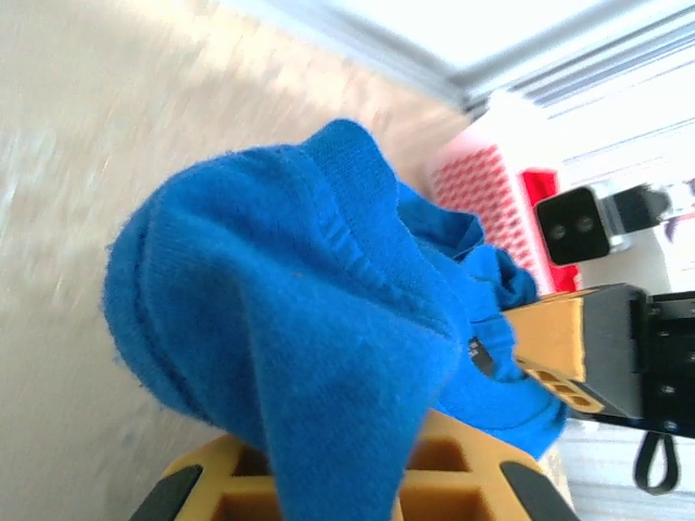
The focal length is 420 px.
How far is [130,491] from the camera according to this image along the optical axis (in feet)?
0.59

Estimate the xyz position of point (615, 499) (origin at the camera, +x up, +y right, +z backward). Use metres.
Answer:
(-0.391, 0.439, -0.676)

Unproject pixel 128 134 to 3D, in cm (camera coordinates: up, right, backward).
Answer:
(6.4, -11.1, -21.7)

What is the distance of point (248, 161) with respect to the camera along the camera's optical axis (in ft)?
0.23

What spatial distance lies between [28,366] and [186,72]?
182 millimetres

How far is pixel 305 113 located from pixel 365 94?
109mm

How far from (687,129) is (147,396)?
2.379ft

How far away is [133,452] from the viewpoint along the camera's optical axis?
0.606 feet

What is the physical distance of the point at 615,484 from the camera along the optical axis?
2.208 feet

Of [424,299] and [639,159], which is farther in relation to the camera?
[639,159]

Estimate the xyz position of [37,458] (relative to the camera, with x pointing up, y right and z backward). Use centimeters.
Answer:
(-7.6, -11.6, -15.9)

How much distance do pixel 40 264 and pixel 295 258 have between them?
0.520ft

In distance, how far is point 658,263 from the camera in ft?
0.75

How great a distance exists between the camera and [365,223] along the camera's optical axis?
75mm

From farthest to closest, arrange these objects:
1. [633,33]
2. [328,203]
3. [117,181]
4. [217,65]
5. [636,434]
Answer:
[636,434]
[633,33]
[217,65]
[117,181]
[328,203]

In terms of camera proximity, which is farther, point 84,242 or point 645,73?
point 645,73

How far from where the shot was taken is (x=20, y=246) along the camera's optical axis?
6.67 inches

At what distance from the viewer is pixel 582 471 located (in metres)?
0.70

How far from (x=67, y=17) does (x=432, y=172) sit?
1.127 feet

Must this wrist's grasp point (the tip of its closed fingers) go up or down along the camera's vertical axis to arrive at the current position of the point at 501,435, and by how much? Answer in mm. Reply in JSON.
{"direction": "down", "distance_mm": 39}

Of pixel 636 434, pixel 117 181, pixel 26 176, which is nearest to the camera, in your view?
pixel 26 176

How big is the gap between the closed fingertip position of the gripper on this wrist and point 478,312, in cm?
8.8

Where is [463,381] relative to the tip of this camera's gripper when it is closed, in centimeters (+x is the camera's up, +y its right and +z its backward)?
(-1.1, 4.3, -6.0)

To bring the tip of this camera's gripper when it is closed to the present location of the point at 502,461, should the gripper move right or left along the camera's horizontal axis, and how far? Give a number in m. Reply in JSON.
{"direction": "right", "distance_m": 0.023}

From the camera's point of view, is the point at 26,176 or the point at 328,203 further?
the point at 26,176

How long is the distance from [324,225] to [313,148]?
0.01m

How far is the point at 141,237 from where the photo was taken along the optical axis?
62mm
